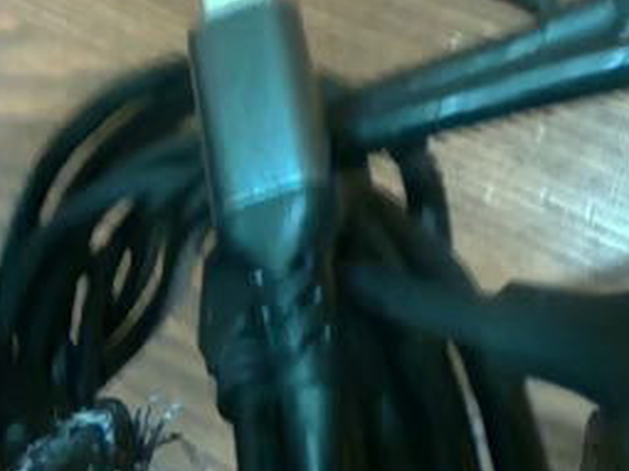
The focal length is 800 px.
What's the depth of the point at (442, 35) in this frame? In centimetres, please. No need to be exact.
20
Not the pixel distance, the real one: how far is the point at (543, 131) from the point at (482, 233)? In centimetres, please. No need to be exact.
3
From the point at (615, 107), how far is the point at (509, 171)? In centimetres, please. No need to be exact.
3
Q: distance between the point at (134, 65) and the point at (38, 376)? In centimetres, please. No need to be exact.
13
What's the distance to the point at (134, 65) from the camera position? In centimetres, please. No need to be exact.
25
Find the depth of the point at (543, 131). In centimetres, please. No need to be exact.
19
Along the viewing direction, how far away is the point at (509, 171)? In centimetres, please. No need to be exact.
19
